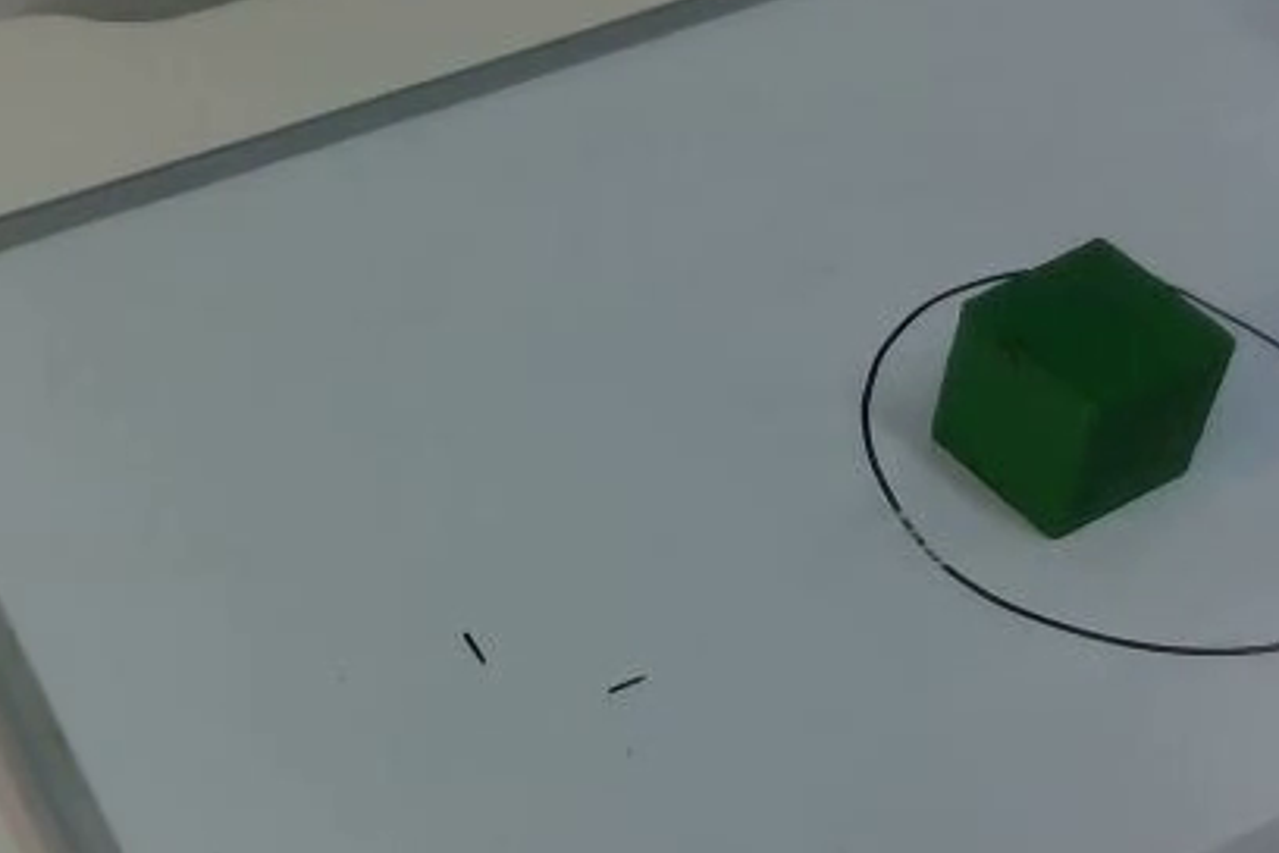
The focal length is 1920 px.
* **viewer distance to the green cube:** 486 millimeters.
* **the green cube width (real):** 75 millimeters.
